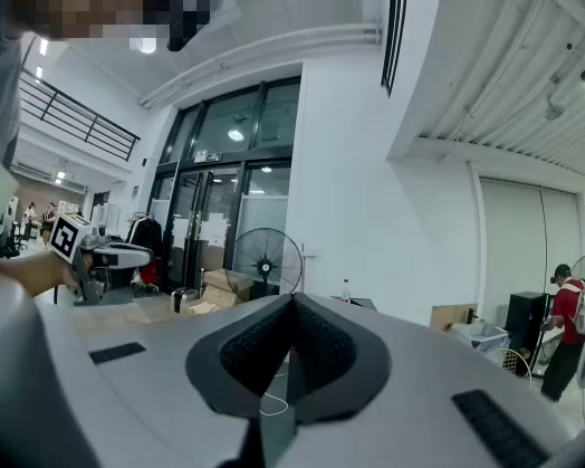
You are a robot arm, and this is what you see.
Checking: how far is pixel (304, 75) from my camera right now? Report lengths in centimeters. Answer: I'd say 209.4 cm.
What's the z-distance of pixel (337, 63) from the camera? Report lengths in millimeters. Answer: Maybe 1942 mm.
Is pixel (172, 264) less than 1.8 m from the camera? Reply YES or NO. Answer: NO
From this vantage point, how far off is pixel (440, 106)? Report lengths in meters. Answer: Its depth is about 1.010 m.
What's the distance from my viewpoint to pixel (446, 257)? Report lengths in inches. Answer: 58.2 in from the camera.
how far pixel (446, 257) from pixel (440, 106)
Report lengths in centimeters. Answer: 154.7 cm or so.
